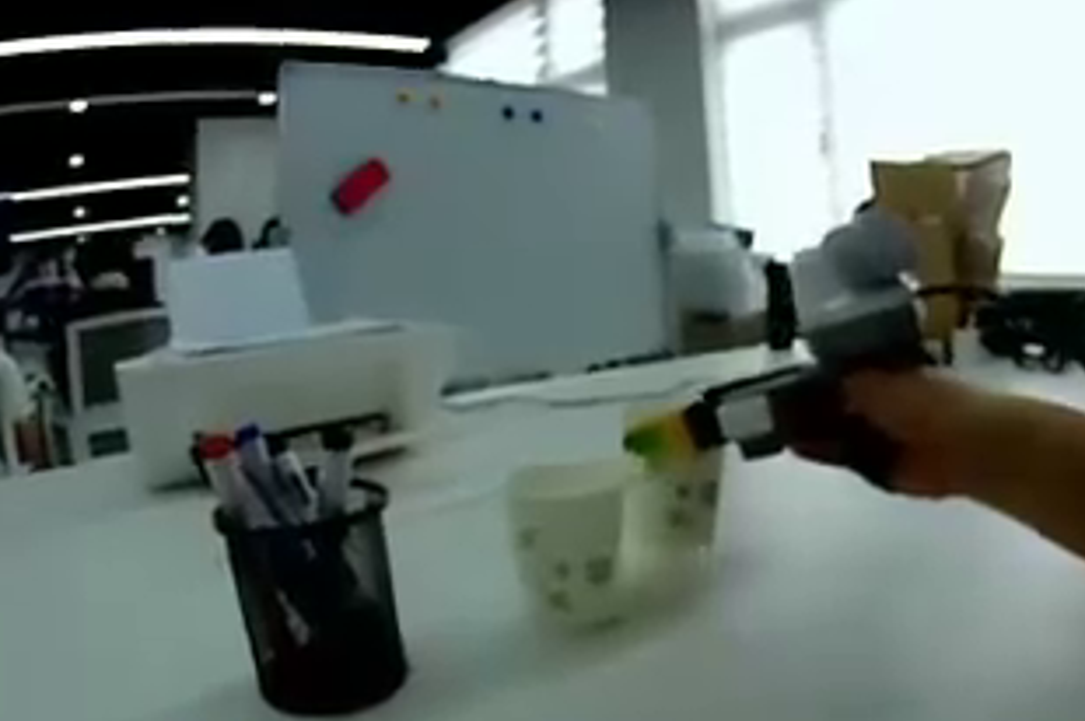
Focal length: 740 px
Physically, the white paper cup located at (561,505) is about 9.6 cm in length.
The breadth of the white paper cup located at (561,505) is about 5.9 cm.
From the white paper cup located at (561,505) to the whiteboard located at (509,232) it is 112.9 cm.
Between the whiteboard located at (509,232) and the white paper cup located at (561,505), the one that lies farther from the camera is the whiteboard.
